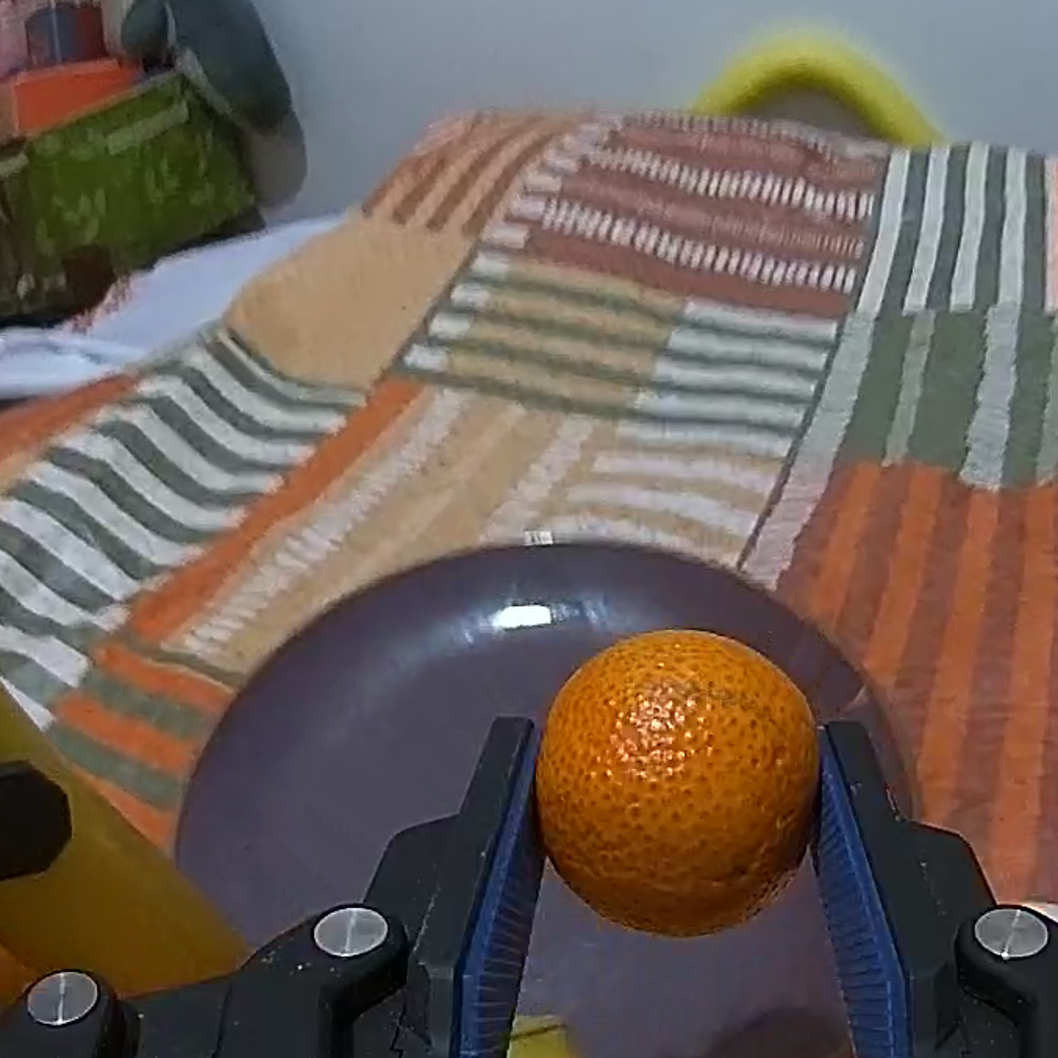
Operator: Find the true width of the small orange at pixel (675, 775). Report lengths in mm. Number only.
Robot: 31
Operator: I want to know how far the dark purple plate at pixel (353, 739) is from the small orange at pixel (675, 775). Report lengths in mm. Number only.
Robot: 192
Operator: Tell me the distance from the camera to the small orange at pixel (675, 775). Report lengths in mm. Number only.
Robot: 99
Operator: Guess how far the dark purple plate at pixel (353, 739) is from the lens. Report lengths in mm. Number only.
Robot: 263
